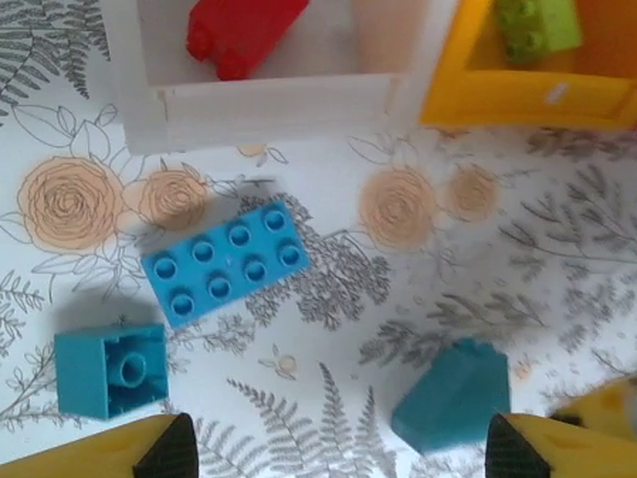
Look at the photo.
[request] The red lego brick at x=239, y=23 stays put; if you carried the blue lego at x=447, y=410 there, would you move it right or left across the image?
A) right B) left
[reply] B) left
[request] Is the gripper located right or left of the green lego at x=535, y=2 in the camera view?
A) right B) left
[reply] B) left
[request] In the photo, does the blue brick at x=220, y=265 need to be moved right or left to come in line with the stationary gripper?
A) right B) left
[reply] A) right
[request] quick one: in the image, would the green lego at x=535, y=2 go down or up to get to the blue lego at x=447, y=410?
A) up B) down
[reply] B) down
